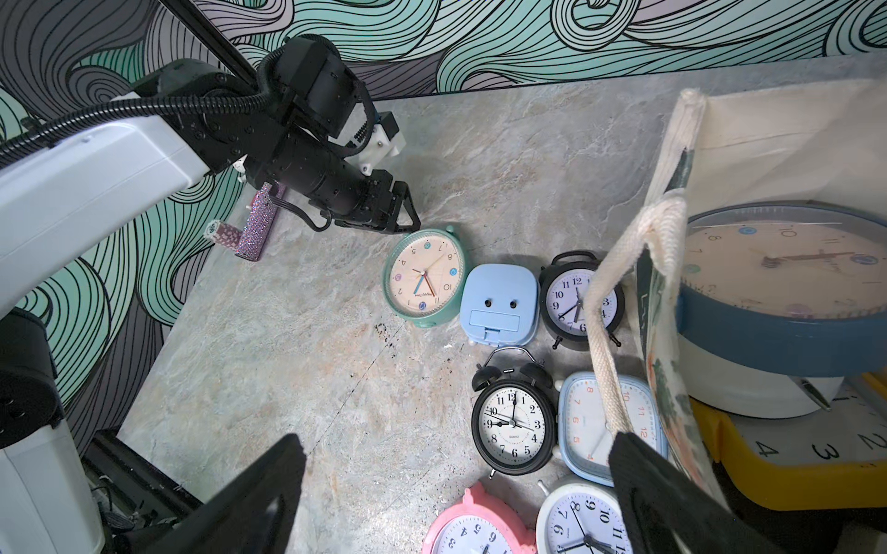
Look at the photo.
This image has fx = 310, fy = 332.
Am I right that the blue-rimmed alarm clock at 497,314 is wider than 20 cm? no
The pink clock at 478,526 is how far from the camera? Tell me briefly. 29.2 cm from the camera.
